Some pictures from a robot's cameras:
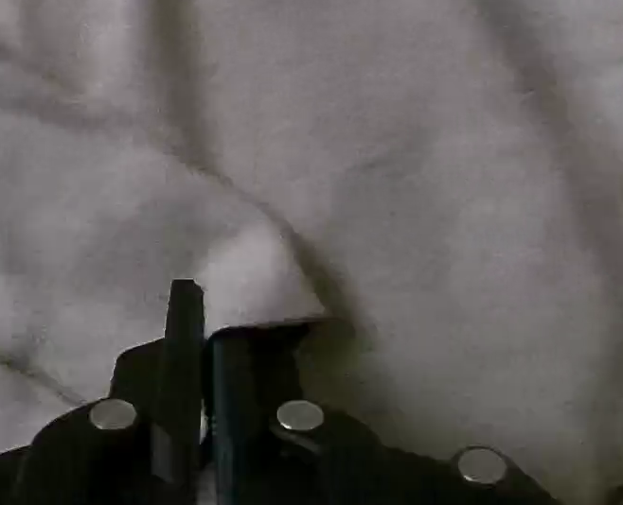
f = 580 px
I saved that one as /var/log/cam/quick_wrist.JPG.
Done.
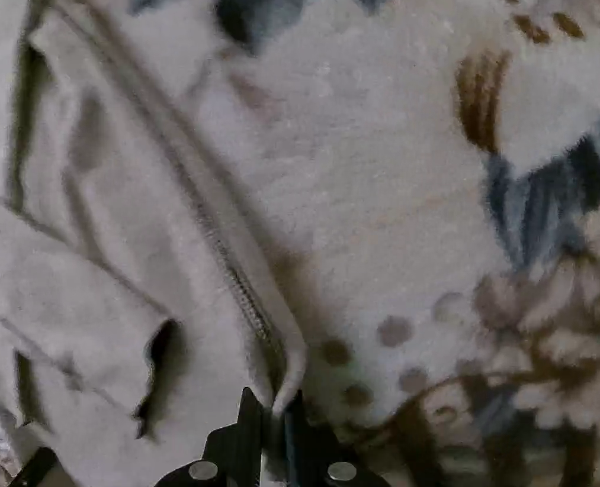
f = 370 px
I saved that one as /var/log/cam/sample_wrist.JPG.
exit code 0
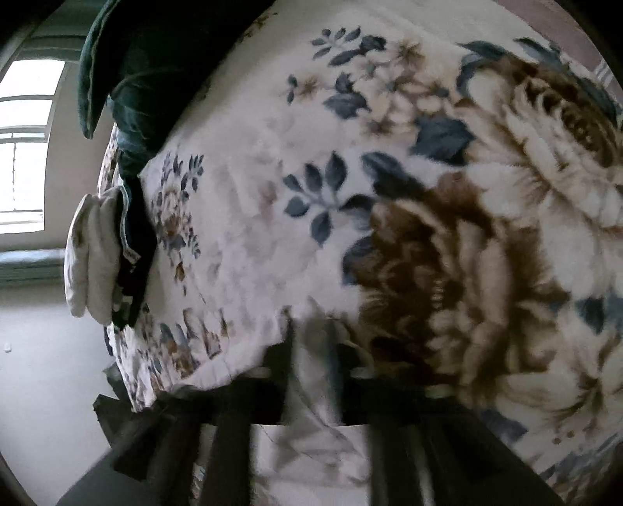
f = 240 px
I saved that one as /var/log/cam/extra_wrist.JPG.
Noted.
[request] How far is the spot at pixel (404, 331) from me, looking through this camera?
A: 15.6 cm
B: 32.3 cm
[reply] A
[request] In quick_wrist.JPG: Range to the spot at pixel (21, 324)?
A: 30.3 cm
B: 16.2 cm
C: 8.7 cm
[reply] B
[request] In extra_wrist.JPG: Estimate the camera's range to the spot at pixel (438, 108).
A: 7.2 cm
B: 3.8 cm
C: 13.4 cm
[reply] C
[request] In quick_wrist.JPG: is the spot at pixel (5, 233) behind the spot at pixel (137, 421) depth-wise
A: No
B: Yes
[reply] B
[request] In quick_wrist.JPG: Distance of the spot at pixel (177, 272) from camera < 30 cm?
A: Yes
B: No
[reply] A
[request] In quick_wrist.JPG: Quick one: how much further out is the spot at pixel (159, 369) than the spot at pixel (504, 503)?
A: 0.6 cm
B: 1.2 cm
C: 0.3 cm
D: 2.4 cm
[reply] D
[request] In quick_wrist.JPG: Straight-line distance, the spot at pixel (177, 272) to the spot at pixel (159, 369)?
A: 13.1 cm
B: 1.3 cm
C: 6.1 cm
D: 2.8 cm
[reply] C
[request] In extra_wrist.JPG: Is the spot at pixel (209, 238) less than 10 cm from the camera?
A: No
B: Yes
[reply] A
